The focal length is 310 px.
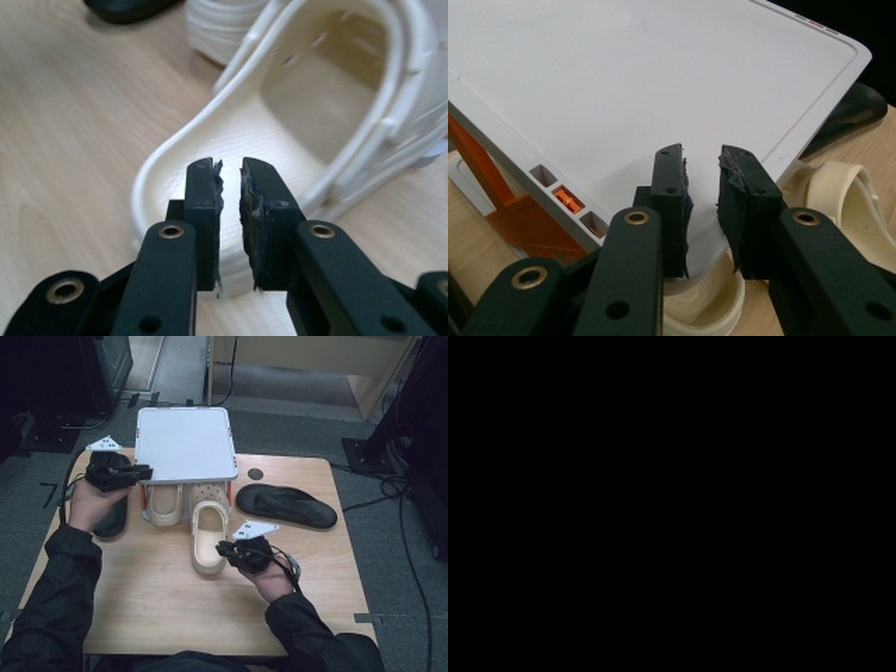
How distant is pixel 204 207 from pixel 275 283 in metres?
0.027

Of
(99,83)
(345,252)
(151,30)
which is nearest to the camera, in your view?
(345,252)

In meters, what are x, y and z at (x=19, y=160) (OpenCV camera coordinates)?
(-0.153, -0.006, 0.218)

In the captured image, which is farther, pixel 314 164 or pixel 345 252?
pixel 314 164

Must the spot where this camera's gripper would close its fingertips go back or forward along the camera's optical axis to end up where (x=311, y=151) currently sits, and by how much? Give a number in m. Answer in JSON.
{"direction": "forward", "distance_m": 0.103}

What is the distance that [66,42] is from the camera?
29.9cm

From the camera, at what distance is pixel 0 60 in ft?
0.933

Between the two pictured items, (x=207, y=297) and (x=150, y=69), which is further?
(x=150, y=69)

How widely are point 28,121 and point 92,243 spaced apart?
5.14 inches

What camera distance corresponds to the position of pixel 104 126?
0.774ft

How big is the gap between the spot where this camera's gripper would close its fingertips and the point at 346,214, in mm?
113

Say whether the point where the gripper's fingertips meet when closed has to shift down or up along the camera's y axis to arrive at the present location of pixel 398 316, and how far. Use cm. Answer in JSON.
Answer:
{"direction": "down", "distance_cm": 1.7}

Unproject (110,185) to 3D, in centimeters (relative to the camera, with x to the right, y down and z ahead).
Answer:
(-7.9, 1.2, 20.6)

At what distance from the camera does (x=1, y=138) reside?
0.756ft

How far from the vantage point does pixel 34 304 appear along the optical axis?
5.2 centimetres

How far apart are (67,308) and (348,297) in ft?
0.159

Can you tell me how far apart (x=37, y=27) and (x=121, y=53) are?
11.5 cm

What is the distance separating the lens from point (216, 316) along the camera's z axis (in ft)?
0.530

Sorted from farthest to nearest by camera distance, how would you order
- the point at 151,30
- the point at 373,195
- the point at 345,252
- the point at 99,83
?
the point at 151,30, the point at 99,83, the point at 373,195, the point at 345,252

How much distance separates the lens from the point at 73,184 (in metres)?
0.207

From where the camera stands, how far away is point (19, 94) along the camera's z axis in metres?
0.258

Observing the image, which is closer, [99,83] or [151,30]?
[99,83]

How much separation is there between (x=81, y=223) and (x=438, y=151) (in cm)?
23.6

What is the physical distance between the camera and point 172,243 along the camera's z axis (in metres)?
0.067

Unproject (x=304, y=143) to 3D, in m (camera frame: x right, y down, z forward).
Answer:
(0.056, -0.017, 0.219)

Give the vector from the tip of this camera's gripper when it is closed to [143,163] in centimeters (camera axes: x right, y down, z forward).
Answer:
(-5.9, -1.0, 10.4)

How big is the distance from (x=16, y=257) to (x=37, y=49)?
0.713ft
